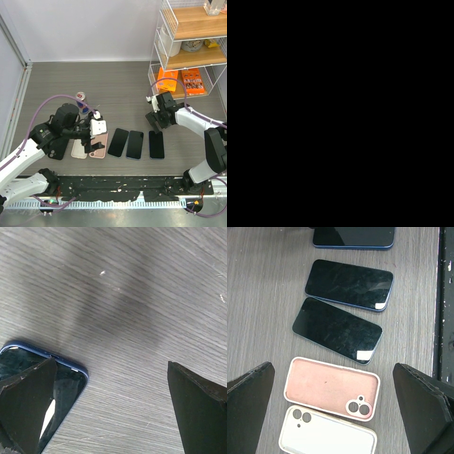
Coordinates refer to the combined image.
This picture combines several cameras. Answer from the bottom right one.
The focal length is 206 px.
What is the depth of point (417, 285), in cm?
33.8
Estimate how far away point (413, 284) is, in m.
0.340
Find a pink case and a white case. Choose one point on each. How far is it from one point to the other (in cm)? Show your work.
Pink case: pixel (331, 388), depth ≈ 33.8 cm
White case: pixel (327, 436), depth ≈ 32.8 cm
Gap across the image ≈ 7.6 cm
Depth gap = 33.8 - 32.8 = 1.0 cm
Distance = sqrt(gap across the image^2 + depth gap^2) = sqrt(7.6^2 + 1.0^2) = 7.7 cm
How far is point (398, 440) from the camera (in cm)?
31.2
